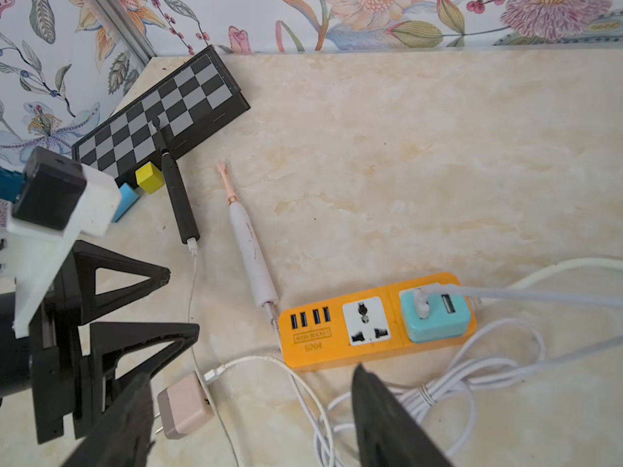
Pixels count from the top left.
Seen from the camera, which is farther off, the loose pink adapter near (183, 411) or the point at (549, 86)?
The point at (549, 86).

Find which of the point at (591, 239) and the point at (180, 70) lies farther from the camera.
The point at (180, 70).

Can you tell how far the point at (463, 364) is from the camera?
299mm.

